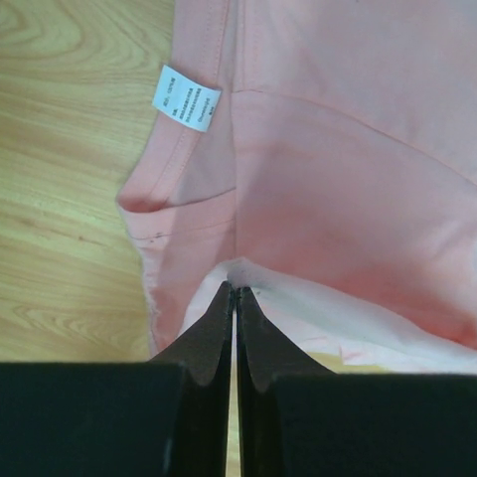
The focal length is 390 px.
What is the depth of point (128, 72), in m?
0.219
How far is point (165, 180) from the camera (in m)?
0.248
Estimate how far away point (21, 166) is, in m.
0.247
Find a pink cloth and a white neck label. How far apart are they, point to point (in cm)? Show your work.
Pink cloth: pixel (369, 163), depth ≈ 23.9 cm
White neck label: pixel (182, 98), depth ≈ 21.6 cm
Gap across the image ≈ 11.6 cm
Depth gap = 23.9 − 21.6 = 2.3 cm
Straight-line distance = √(gap across the image² + depth gap²) = √(11.6² + 2.3²) = 11.8 cm
